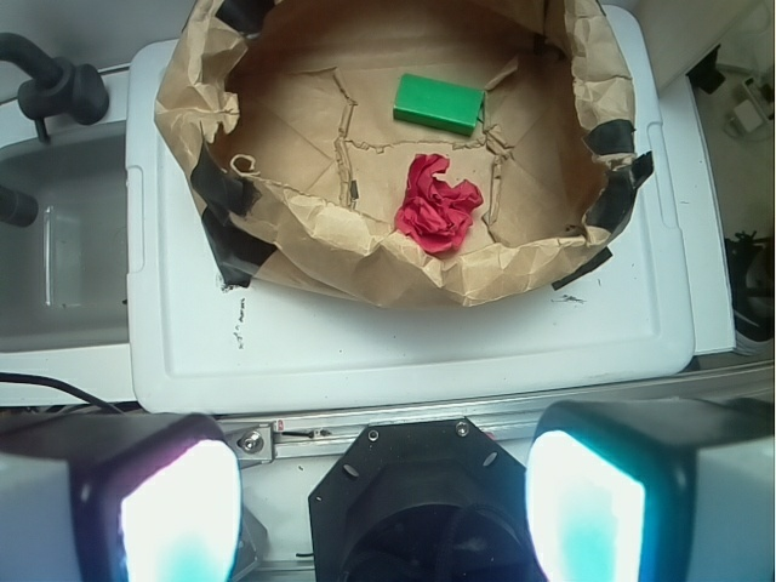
Does the green block at (439, 103) surpass 0.057 m in width?
No
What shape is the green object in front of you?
It is a rectangular block.
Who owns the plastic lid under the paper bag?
Can't tell from the photo.
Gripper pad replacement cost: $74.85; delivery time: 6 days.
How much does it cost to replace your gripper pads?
Replacing the gripper pads costs $74.85.
The red paper at (439, 206) from the green block at (439, 103), distance?
Approx. 0.081 m
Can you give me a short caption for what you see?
A brown paper bag with its top open holds a green block and a crumpled red item.
Please tell me how long the green block at (439, 103) is.
Approx. 0.062 m
